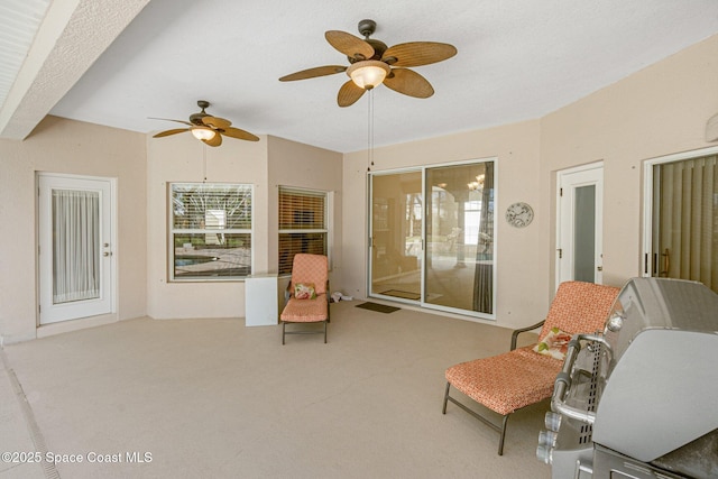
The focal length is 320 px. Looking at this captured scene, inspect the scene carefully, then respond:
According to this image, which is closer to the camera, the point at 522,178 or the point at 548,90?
the point at 548,90

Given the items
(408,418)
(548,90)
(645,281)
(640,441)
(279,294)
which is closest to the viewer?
(640,441)

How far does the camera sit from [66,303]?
13.7 ft

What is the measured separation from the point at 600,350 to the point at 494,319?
3.22 metres

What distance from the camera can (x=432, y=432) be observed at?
214 cm

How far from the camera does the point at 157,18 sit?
6.91 ft

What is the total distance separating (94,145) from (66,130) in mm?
302

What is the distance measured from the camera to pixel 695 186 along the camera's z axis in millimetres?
2512

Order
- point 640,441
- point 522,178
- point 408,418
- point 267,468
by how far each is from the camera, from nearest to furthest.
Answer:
point 640,441 → point 267,468 → point 408,418 → point 522,178

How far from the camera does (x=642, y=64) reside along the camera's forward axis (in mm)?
2701

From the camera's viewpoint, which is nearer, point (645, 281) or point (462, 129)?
point (645, 281)

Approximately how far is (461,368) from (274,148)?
405cm

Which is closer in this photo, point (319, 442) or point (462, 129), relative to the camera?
point (319, 442)

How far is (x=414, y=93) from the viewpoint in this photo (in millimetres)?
2498

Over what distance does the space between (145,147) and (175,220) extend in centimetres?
114

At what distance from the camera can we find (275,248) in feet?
16.5

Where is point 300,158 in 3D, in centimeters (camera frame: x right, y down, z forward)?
(-97, -134, 531)

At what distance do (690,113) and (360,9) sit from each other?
255 centimetres

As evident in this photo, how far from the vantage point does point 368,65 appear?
2078mm

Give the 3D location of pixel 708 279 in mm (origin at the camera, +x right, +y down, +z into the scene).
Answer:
(2658, 307, 2443)

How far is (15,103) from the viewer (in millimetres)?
2811

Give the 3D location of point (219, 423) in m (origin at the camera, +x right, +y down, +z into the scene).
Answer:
(-0.96, 1.27, 2.21)

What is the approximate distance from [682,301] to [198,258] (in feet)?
16.8
